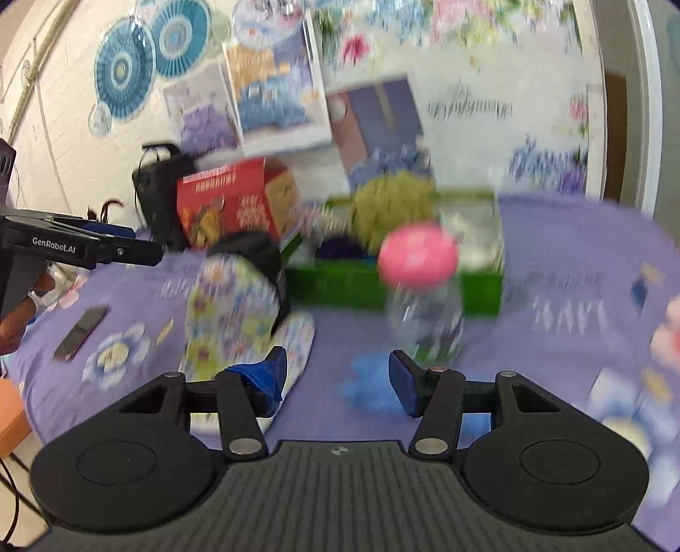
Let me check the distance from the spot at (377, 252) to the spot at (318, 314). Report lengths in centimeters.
11.2 cm.
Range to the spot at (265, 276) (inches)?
12.3 in.
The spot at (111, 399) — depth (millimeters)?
300 mm.
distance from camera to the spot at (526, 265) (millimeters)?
363 mm.
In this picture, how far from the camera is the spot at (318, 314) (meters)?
0.390 m.
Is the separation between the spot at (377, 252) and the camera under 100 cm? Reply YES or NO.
YES.
